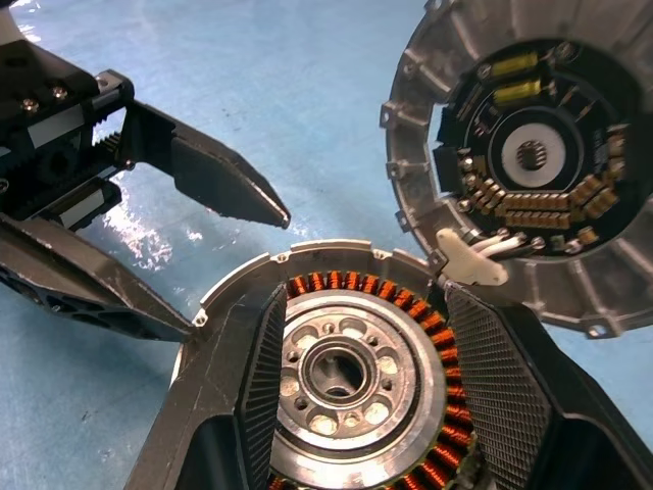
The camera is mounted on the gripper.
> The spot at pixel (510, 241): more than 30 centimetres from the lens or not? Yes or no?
No.
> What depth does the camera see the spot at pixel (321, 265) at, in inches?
5.8 inches.
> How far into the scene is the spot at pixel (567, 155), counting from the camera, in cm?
9.7 centimetres.
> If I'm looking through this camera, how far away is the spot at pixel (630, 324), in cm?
9.3 centimetres.
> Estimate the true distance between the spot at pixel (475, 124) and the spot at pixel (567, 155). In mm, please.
26 millimetres.
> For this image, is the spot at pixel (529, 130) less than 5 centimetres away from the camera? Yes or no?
No.
